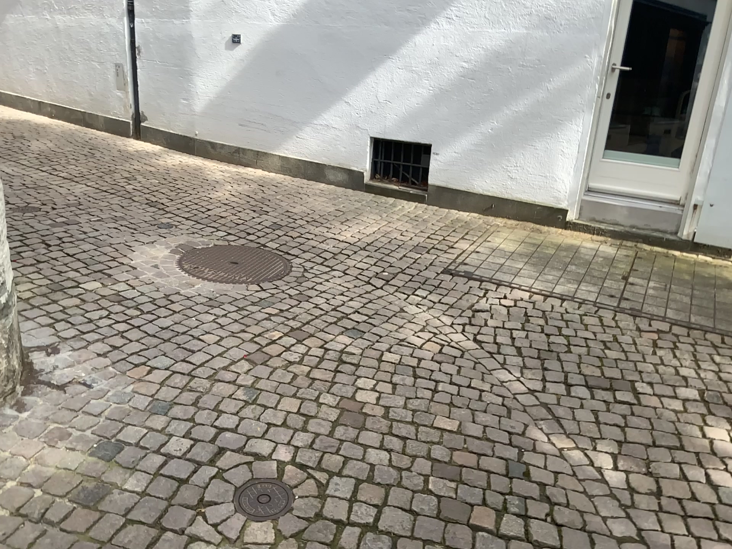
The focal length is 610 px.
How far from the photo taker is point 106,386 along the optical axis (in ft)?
8.09

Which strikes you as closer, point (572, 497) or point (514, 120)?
point (572, 497)

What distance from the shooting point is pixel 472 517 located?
77.7 inches

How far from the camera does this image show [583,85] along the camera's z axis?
4535 millimetres

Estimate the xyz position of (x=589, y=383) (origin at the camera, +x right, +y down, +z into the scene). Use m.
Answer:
(1.07, 0.51, 2.84)

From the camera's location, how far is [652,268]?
13.6ft

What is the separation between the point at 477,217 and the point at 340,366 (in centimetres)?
257

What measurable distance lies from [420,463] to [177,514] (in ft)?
2.80

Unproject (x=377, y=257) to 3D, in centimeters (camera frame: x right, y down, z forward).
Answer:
(12, -12, 424)

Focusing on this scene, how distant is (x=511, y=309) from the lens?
356 centimetres

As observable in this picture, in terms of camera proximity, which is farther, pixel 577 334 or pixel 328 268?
pixel 328 268

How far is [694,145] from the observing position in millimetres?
4266

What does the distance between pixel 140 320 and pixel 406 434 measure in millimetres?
1499

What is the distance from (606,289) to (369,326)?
1623 millimetres

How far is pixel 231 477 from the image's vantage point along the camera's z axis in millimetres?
2053

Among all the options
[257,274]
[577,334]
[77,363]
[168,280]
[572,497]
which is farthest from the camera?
[257,274]

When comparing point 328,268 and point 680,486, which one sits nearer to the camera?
point 680,486

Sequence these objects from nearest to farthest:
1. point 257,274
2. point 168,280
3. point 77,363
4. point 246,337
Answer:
point 77,363
point 246,337
point 168,280
point 257,274

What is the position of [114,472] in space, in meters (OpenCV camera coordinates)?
(-0.82, 0.65, 2.02)

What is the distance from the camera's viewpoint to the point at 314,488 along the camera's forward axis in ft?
6.68

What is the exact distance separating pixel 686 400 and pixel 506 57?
3.01 metres

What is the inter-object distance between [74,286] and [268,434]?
169 cm

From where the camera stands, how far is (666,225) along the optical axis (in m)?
4.68
